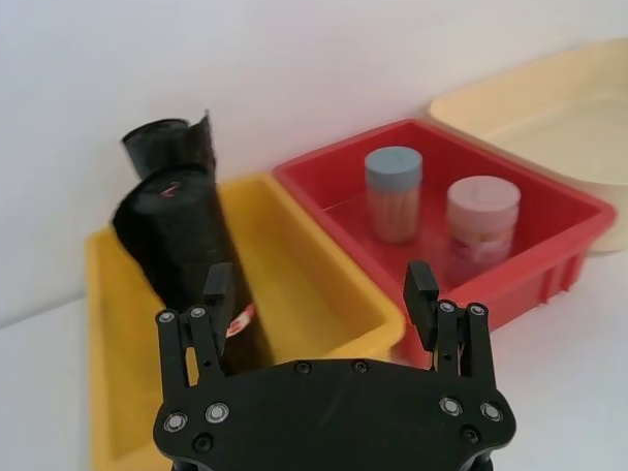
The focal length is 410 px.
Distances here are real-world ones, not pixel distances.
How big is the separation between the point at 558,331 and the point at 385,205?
0.17 meters

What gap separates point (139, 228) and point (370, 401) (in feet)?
0.48

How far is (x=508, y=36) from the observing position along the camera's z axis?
0.52 m

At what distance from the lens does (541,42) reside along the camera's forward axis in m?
0.55

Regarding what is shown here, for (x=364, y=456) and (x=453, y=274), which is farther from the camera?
(x=453, y=274)

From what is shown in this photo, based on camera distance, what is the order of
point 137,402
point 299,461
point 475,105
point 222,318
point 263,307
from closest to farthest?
point 299,461 → point 222,318 → point 137,402 → point 263,307 → point 475,105

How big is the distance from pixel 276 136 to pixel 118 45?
0.17 m

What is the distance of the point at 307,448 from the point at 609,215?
306 mm

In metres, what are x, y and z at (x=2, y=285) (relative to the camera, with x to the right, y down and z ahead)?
(-0.297, 0.048, 0.384)

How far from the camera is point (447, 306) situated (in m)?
0.15

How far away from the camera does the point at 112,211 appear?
39.7 centimetres

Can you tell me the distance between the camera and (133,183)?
395 millimetres

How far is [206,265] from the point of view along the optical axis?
22.2 cm

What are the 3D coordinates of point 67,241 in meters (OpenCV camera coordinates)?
(-0.239, 0.006, 0.392)

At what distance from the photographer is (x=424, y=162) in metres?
0.47

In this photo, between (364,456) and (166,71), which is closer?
(364,456)

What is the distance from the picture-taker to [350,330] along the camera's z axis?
0.33 m

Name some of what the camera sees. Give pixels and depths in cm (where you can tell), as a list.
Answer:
- label band (245, 315)
- garbage bag (182, 237): 20.8 cm
